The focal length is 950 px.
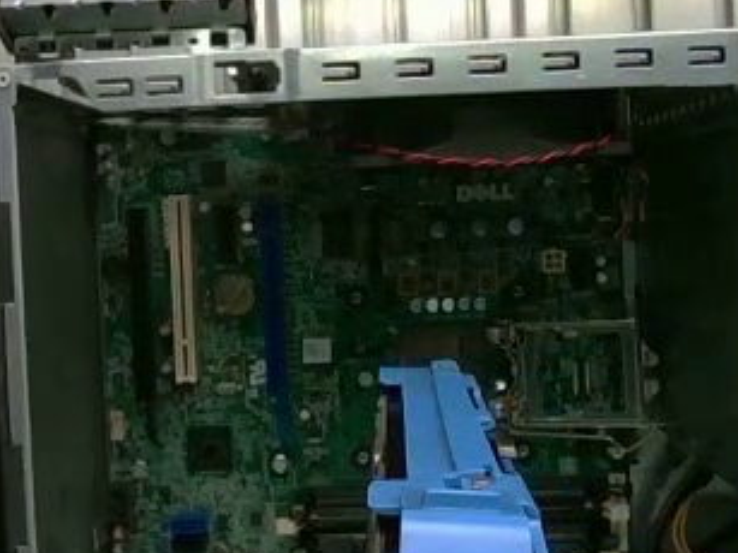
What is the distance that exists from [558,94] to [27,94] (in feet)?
0.564

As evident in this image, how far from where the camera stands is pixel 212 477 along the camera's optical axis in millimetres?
451

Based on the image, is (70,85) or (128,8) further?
(128,8)

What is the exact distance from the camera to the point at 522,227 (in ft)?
1.438

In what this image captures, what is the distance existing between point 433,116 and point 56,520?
0.198m

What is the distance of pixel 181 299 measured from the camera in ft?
1.419

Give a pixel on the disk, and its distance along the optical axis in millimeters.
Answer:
(465, 551), 121 millimeters

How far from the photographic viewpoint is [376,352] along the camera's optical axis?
44.5 cm

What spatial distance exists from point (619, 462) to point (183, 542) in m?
0.206

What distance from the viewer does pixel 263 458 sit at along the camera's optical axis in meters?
0.450

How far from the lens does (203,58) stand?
28.2cm

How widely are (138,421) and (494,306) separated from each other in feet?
0.571

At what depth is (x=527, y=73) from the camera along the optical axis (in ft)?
0.920

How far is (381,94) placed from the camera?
0.924ft

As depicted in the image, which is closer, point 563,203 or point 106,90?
point 106,90

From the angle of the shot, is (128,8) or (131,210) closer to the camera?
(128,8)

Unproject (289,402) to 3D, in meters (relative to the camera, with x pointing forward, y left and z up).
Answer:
(0.446, 0.037, -0.058)

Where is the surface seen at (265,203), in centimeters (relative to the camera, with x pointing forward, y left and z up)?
(44.0, 4.8, 3.4)
